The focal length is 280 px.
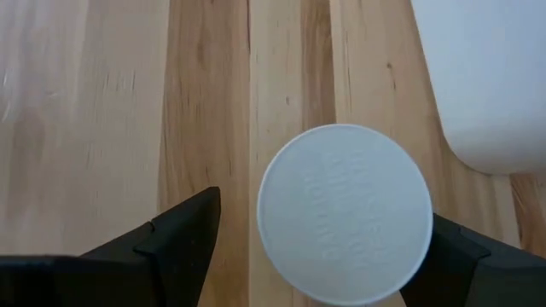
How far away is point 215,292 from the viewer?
0.428ft

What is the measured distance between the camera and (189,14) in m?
0.15

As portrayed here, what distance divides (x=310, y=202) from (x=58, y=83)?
0.15 m

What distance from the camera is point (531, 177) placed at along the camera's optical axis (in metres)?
0.14

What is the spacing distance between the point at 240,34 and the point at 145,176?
0.303 feet

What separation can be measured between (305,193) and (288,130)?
7.5 cm

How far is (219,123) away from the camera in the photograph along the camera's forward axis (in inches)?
5.72

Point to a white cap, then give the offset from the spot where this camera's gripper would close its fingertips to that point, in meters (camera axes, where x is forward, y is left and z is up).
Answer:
[345,214], offset (-0.036, -0.009, 0.003)

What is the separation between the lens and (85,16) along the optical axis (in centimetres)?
15.2

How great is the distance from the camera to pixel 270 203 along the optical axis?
74 mm

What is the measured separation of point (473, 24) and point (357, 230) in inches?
4.31

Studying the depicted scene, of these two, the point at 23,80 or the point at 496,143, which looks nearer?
the point at 496,143

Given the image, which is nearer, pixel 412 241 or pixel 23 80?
pixel 412 241

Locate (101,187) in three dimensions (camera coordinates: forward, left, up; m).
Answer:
(0.137, 0.087, -0.016)

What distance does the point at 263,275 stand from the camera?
0.436 feet

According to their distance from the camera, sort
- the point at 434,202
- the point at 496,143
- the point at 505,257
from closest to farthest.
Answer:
the point at 505,257 → the point at 496,143 → the point at 434,202

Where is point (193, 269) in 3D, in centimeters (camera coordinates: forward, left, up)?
(8.1, 2.4, -3.3)

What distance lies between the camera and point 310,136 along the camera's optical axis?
79mm
